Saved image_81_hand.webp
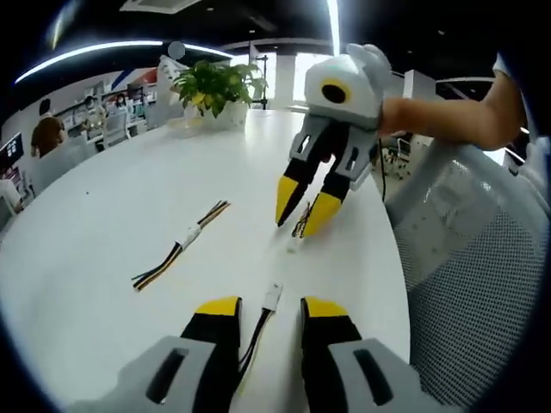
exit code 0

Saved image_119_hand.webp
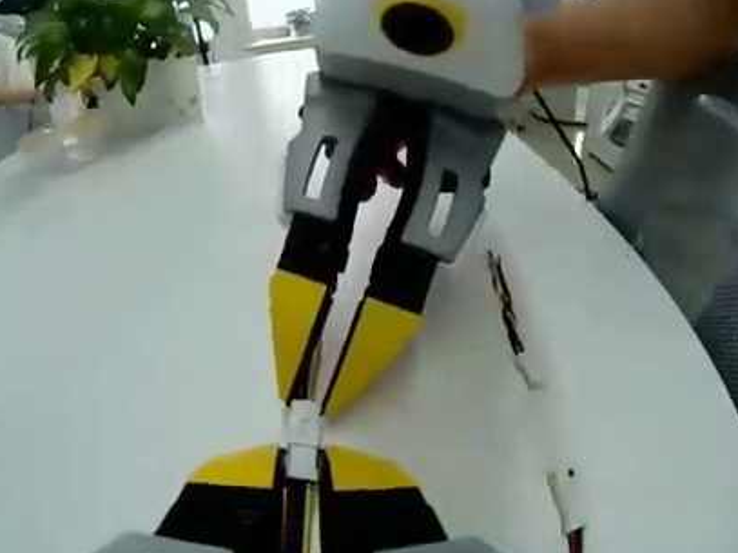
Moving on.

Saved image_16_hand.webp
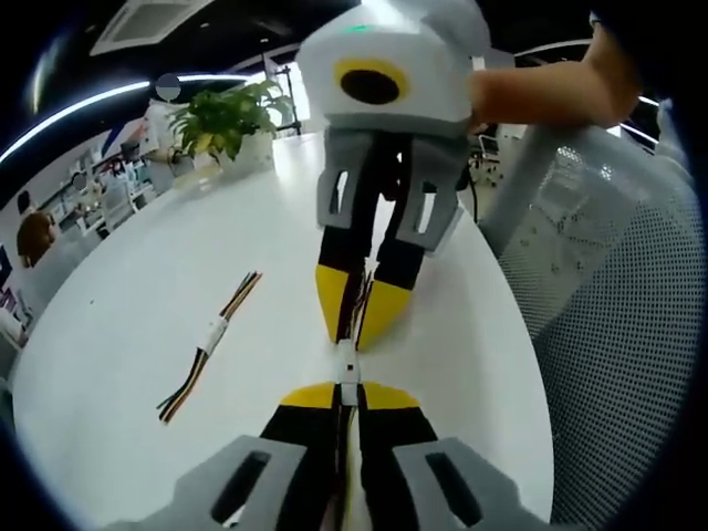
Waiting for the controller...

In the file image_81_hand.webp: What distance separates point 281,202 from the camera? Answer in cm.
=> 18.3 centimeters
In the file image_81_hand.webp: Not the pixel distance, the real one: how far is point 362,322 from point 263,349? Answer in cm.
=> 8.2 centimeters
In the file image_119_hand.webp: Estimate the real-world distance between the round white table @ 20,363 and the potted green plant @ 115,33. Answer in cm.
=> 52.4 centimeters
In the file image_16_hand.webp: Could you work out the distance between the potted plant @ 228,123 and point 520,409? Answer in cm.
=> 77.6 centimeters
